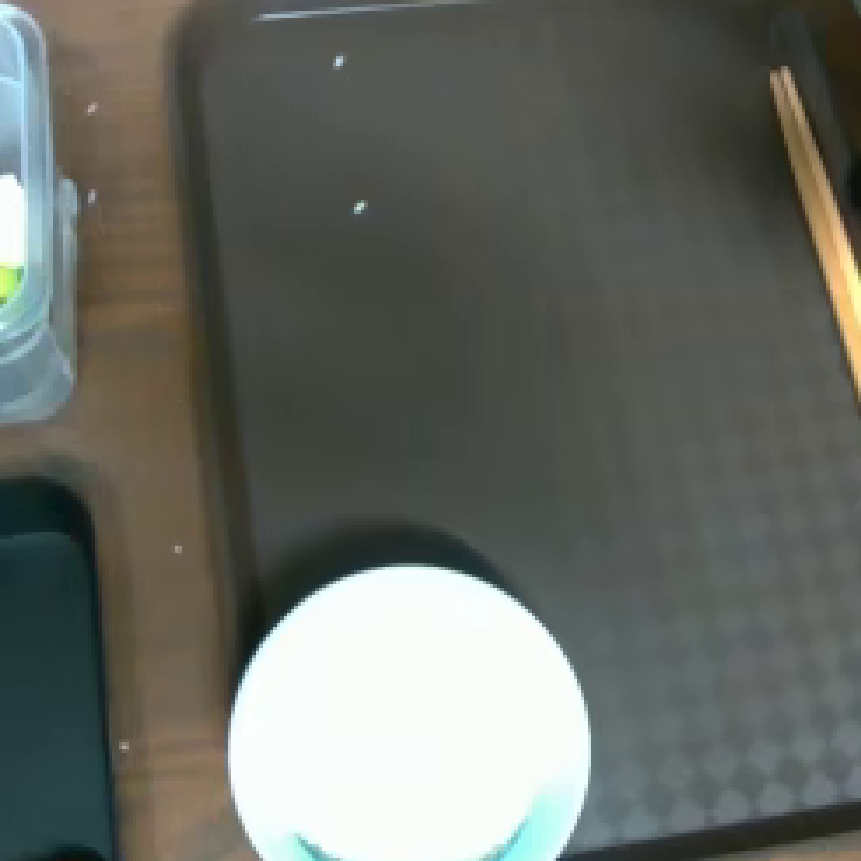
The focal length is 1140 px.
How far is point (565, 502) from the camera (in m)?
0.460
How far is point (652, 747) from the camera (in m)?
0.430
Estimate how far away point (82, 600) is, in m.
0.432
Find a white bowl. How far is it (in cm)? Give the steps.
Location: (414, 659)
Opposite edges: (229, 752), (589, 752)
Apparent size = 589 − 229 = 360 px
Real size ≈ 12.1 cm
Depth = focal length × real size ÷ apparent size = 1140 × 12.1 ÷ 360 = 38.3 cm
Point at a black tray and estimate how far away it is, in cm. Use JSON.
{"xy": [530, 397], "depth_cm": 47.3}
